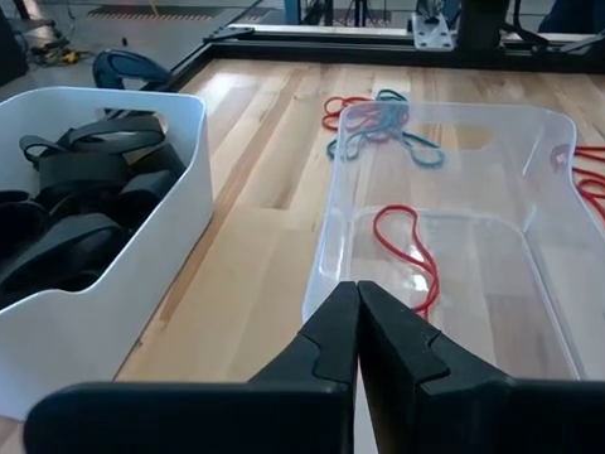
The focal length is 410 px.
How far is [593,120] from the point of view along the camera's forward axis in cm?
40.0

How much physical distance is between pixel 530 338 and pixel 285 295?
5.40 inches

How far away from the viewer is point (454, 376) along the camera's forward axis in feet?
0.190

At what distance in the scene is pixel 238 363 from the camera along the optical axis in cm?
21.1

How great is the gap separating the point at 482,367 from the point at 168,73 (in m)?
0.484

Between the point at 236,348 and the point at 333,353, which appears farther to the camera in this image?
the point at 236,348

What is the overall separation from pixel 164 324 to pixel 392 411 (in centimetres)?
18.8

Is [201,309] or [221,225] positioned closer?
[201,309]

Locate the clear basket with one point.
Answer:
(446,240)

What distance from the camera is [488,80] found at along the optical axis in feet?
1.619

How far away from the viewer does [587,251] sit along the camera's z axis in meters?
0.258

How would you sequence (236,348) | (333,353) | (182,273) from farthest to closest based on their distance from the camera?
(182,273) → (236,348) → (333,353)

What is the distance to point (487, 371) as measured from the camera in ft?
0.195

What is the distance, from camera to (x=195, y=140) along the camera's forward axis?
28.3 cm

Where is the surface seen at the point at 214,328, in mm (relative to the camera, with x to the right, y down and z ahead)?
(-48, 56, 229)

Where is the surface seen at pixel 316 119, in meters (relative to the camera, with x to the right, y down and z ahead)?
(0.016, -0.113, 0.428)

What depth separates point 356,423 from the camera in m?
0.183
